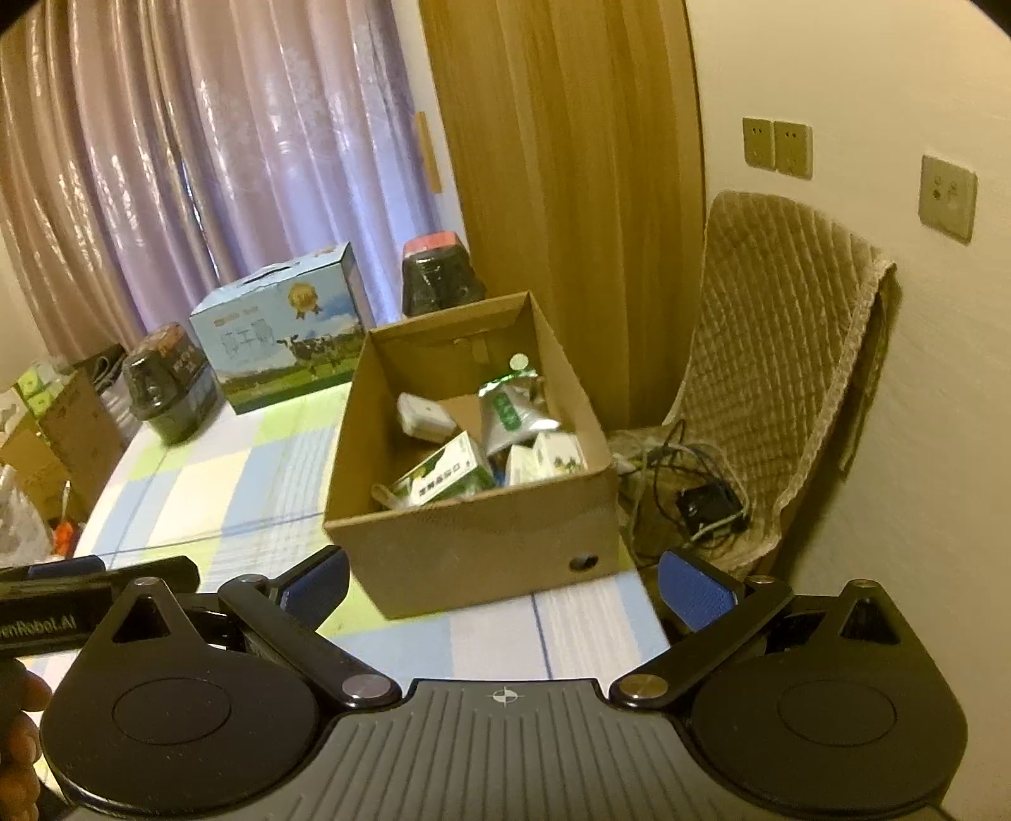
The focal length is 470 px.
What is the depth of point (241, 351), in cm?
66.6
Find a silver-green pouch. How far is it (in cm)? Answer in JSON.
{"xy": [508, 411], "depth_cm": 49.9}
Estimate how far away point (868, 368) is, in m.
0.529
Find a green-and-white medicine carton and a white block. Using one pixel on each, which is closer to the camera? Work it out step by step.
Green-and-white medicine carton: pixel (445, 476), depth ~ 43.1 cm
White block: pixel (421, 416), depth ~ 54.7 cm
Depths: 43.1 < 54.7
Closer: green-and-white medicine carton
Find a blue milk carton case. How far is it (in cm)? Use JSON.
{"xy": [284, 329], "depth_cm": 66.3}
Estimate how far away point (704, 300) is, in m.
0.849
